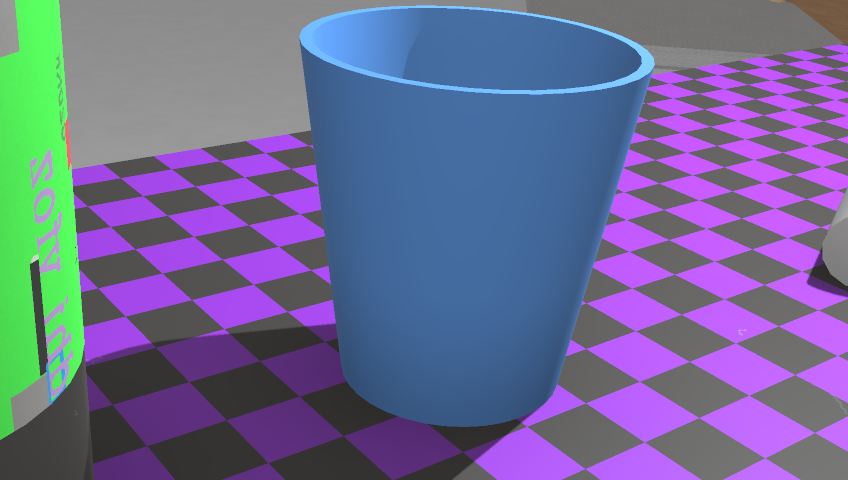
Input: Depth comparison between pixel (x=601, y=12) and pixel (x=410, y=176): which is farther?
Output: I'd go with pixel (x=601, y=12).
Input: quick q: the cup near (x=464, y=196) under 4in from the cam? Answer yes or no.
Output: No.
Input: Is pixel (x=424, y=84) set back farther from the camera than pixel (x=579, y=75)? Answer yes or no.
Output: No.
Input: If you stretched a string from pixel (x=564, y=265) straight to the cup near (x=464, y=196), how long would it be?
Output: It comes to 1.4in.
Input: Can you tell how far pixel (x=729, y=283) is from the camera?
Output: Estimated at 14.2in.
Input: In this picture, how far from the camera is pixel (x=564, y=265)?
Output: About 10.1in.
Input: How far from pixel (x=579, y=75) is pixel (x=424, y=84)?
Output: Around 3.0in.
Input: Depth to pixel (x=3, y=316), please.
Output: Its depth is about 7.2in.
